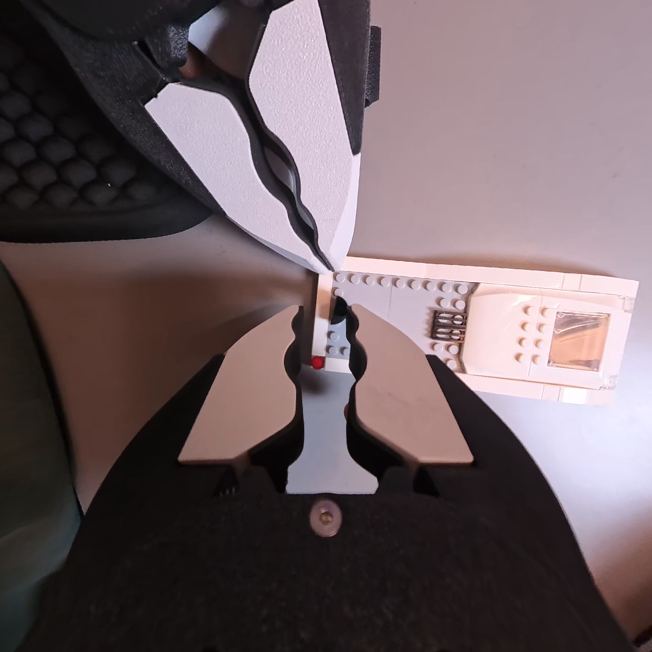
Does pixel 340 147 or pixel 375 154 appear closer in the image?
pixel 340 147

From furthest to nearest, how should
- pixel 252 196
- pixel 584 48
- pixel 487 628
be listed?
pixel 584 48, pixel 252 196, pixel 487 628

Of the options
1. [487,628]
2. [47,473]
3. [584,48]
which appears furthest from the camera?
[47,473]

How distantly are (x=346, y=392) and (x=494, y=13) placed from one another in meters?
0.21

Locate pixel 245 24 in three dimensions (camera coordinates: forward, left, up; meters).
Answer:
(0.084, 0.025, 0.092)

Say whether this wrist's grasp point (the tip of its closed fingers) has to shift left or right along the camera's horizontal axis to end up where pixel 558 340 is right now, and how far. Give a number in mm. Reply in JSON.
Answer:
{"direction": "right", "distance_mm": 118}

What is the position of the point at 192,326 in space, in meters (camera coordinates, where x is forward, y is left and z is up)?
(0.165, 0.080, -0.001)

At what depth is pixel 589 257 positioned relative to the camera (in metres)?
0.14

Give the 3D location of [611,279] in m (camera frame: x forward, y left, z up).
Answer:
(0.133, -0.139, 0.023)

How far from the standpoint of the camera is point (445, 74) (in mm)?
141

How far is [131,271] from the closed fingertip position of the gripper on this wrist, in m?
0.12

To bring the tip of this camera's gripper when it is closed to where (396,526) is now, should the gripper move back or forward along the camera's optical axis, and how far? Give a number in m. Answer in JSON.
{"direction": "back", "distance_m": 0.096}

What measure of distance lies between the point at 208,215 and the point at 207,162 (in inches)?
2.31

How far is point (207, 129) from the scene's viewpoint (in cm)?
9.4

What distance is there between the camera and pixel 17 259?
168 mm

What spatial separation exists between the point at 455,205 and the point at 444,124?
0.04 meters

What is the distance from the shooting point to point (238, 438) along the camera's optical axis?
67mm

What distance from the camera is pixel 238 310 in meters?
0.16

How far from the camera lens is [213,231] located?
0.16 metres

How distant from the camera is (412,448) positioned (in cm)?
6.5

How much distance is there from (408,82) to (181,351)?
19.5 cm

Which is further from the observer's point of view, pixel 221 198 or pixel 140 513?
pixel 221 198

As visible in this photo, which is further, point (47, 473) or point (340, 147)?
point (47, 473)

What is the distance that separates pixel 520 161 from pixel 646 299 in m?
0.10

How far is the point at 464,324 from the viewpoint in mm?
145

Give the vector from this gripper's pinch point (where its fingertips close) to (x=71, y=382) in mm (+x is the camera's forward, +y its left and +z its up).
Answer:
(29, 161, -44)

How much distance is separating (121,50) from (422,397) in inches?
5.31
